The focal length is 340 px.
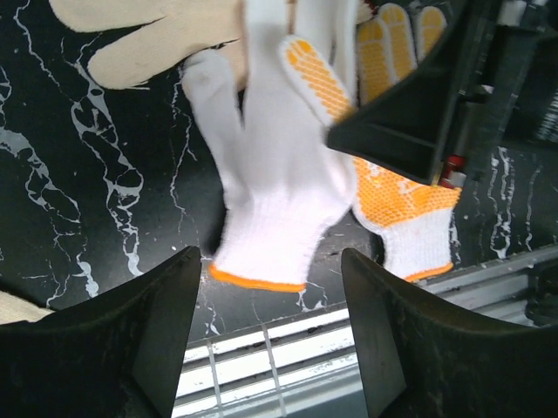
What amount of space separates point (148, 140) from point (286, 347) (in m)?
0.207

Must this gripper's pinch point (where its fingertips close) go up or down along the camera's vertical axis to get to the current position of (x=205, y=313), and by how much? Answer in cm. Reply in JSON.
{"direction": "down", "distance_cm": 6.4}

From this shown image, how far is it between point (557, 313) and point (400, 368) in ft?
1.353

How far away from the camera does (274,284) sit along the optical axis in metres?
0.259

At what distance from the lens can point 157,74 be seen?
9.26 inches

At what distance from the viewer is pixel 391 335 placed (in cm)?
8.7

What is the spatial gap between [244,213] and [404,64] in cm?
17.9

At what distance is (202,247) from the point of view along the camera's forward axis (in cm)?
26.7

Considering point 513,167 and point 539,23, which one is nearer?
point 539,23

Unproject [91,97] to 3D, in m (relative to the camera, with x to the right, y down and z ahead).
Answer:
(-0.122, -0.078, 0.229)

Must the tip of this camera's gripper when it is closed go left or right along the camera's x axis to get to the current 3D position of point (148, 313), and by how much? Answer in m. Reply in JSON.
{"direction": "left", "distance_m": 0.031}

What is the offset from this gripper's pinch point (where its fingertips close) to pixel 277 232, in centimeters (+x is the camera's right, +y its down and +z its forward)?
(0.5, -0.3, 10.2)

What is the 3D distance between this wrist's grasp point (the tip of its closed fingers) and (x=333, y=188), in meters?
0.113

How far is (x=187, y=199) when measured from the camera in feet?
0.845

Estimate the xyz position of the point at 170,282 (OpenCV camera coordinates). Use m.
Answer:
(-0.032, 0.022, 0.107)

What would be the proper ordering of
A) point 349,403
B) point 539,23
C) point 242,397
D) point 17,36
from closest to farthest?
point 539,23 < point 17,36 < point 242,397 < point 349,403

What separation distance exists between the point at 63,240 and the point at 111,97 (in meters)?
0.106

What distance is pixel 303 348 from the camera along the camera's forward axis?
307mm

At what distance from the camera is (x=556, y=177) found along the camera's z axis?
1.157 ft

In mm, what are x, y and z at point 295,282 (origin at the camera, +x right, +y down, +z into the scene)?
(18, 55, 265)

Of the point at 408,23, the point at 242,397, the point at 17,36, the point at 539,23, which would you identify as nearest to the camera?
the point at 539,23

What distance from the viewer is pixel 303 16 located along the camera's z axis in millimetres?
225

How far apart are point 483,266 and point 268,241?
24.2cm

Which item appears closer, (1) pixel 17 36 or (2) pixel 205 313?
(1) pixel 17 36

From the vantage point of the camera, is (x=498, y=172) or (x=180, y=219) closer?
(x=180, y=219)

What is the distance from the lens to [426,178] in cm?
19.9

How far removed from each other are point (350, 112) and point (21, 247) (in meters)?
0.244
